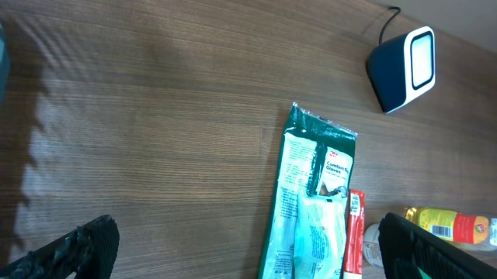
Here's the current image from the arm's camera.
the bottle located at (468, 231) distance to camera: 35.9 centimeters.
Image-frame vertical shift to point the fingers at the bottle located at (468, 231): Down.
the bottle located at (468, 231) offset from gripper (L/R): Right by 31.6 centimeters.
